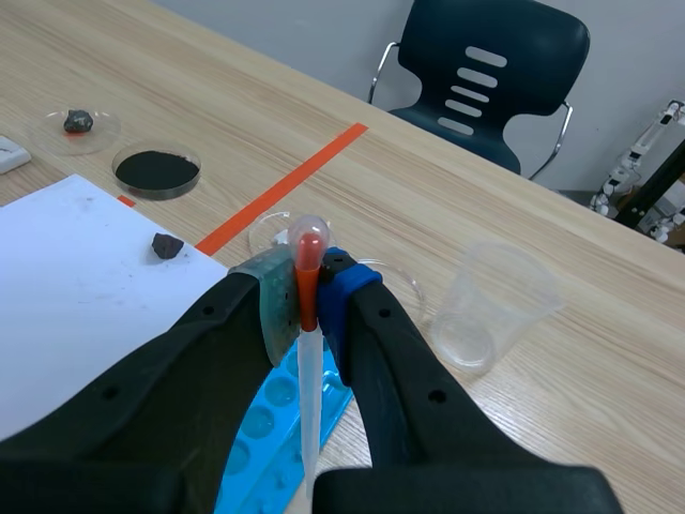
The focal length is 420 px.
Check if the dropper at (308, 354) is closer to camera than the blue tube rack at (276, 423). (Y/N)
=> Y
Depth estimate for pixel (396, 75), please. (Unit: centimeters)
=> 127
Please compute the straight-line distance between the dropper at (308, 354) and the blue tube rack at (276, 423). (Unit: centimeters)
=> 13
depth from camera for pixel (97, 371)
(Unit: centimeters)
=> 31
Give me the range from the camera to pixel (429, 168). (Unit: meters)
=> 0.57
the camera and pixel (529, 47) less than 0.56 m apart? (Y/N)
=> N
